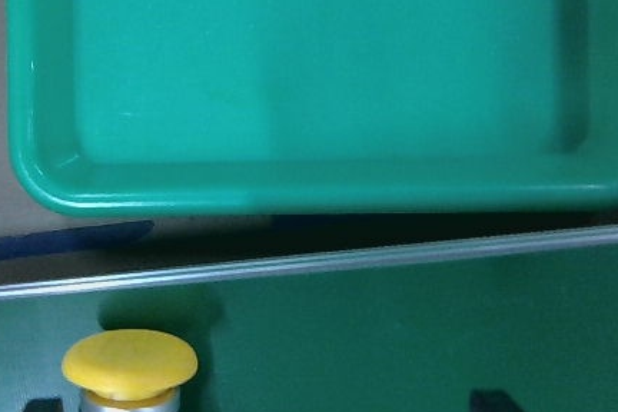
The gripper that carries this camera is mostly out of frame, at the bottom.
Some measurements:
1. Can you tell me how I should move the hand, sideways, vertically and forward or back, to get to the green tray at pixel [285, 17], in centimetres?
1.8 centimetres to the right, 10.7 centimetres up, 12.9 centimetres forward
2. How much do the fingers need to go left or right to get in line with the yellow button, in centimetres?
3.8 centimetres to the left
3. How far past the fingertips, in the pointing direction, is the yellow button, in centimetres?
4.2 centimetres
